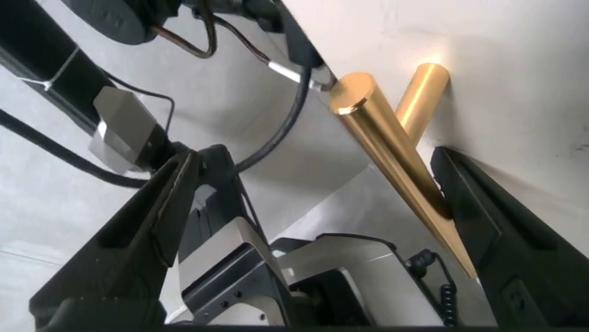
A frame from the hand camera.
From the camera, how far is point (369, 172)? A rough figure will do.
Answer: 0.91 metres.
